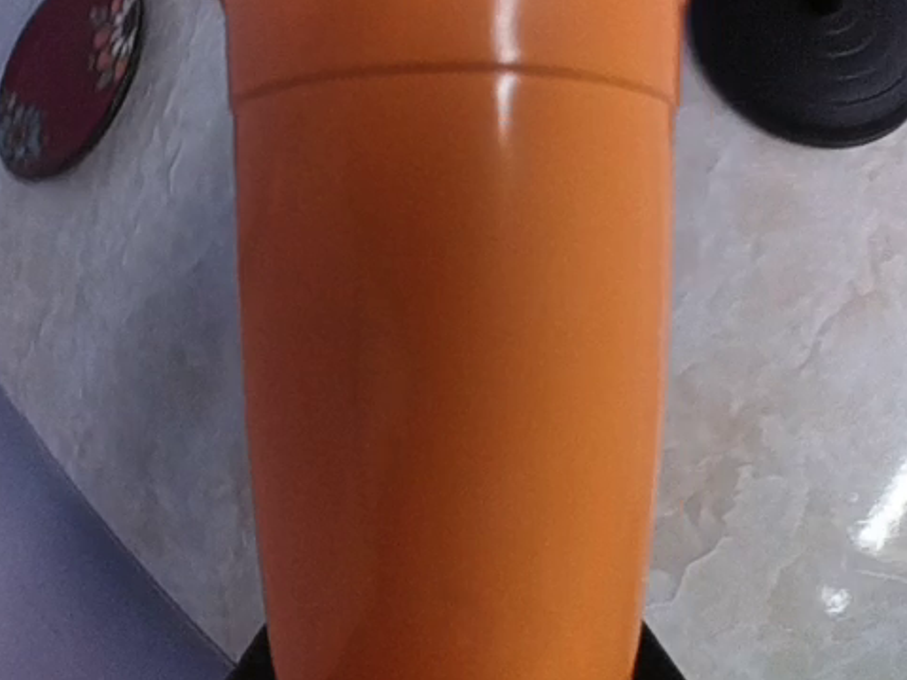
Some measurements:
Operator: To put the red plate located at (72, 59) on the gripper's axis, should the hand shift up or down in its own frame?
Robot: up
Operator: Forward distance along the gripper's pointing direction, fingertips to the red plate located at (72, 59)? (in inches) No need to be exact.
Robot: 14 in
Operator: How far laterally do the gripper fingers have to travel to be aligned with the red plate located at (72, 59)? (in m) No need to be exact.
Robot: left: 0.25 m
